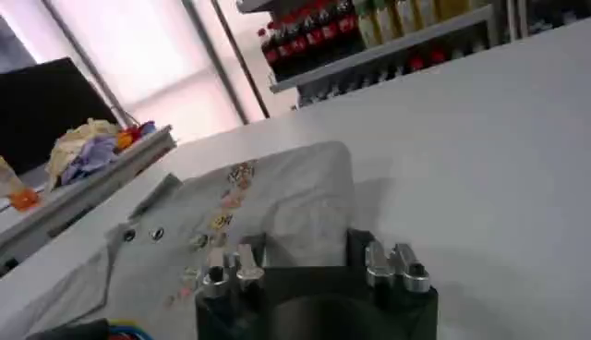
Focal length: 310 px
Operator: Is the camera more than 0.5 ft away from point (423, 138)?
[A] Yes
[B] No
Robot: [A] Yes
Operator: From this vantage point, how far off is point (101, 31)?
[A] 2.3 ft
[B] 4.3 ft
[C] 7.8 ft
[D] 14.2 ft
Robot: [C] 7.8 ft
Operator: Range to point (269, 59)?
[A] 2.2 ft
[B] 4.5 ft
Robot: [B] 4.5 ft
